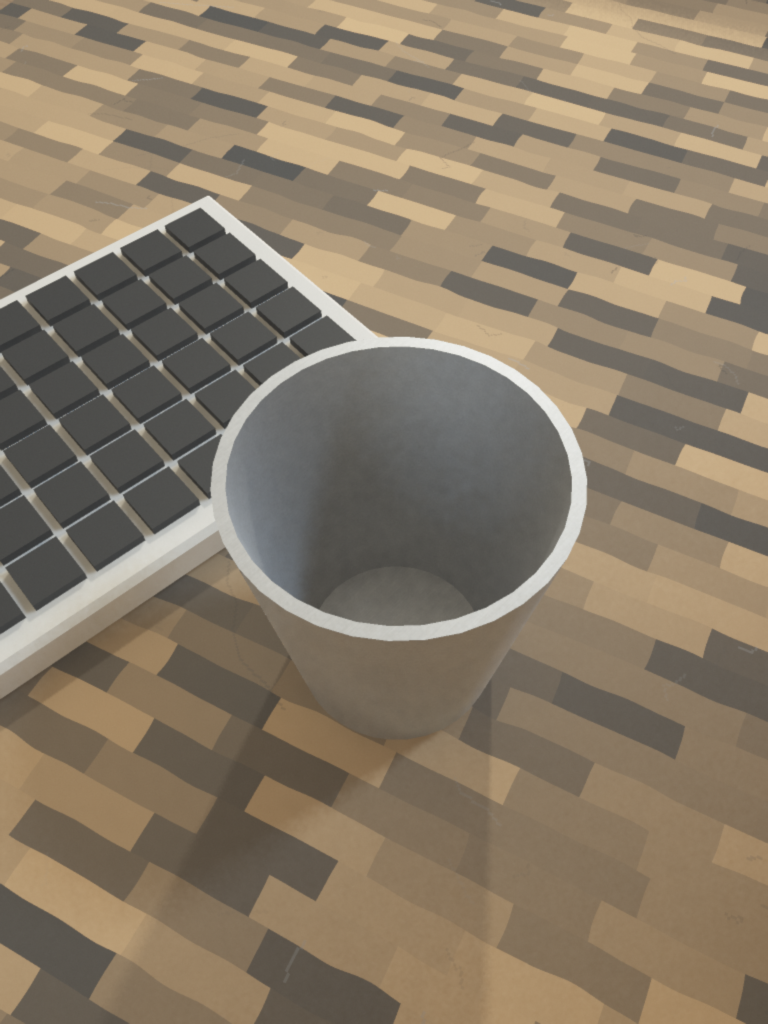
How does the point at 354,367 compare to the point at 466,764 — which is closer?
the point at 354,367

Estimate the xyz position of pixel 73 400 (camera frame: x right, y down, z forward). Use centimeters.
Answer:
(-9.8, -3.5, 28.7)

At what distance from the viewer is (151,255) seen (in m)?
0.325

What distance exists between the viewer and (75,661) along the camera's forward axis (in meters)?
0.255

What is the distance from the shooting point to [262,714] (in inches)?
9.67

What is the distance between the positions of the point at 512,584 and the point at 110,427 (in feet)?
0.446

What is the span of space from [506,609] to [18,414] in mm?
185

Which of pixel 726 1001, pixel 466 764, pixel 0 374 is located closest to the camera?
pixel 726 1001

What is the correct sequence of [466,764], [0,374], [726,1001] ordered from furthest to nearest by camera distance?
[0,374], [466,764], [726,1001]

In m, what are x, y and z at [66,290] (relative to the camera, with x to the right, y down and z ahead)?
(-0.110, -0.077, 0.315)

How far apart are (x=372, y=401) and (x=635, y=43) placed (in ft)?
1.040

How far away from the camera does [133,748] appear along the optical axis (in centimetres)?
24.1

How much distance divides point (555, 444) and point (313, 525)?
7.2 cm

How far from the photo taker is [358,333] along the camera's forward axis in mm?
307

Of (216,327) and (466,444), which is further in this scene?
(216,327)

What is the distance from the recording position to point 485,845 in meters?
0.226

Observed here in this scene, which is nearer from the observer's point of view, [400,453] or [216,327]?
[400,453]

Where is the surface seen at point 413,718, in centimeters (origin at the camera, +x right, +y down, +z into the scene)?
(0.7, 5.0, 22.1)

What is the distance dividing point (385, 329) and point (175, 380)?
79 millimetres

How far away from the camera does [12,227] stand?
0.360 m

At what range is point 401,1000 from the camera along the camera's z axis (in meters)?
0.207

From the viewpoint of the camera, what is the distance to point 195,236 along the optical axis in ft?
1.085

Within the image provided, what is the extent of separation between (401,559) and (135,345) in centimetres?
12.0
